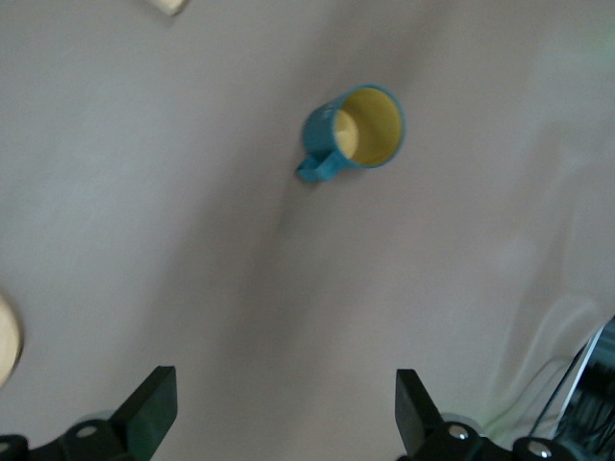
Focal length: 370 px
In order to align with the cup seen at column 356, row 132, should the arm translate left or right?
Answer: right
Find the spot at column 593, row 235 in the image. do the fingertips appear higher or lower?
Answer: lower
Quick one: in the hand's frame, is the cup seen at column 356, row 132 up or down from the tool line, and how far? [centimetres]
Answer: 16.0 centimetres up
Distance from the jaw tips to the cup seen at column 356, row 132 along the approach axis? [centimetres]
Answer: 30.2 centimetres
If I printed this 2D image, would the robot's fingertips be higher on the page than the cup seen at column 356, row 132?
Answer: no
